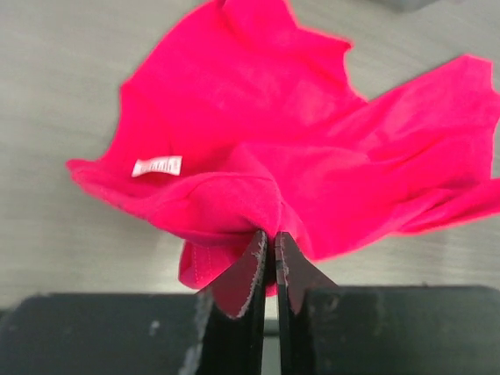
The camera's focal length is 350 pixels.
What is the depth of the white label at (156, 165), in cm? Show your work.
Real size ≈ 4.5 cm
Edge pixels: (133, 167), (180, 165)
Size in the image = √((180 - 133)² + (167 - 165)²) = 47 px
Depth = focal length · real size / size in the image = 350 · 4.5 / 47 = 33.5 cm
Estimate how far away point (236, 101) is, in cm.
38.5
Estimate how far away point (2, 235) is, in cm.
29.1
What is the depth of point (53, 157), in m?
0.310
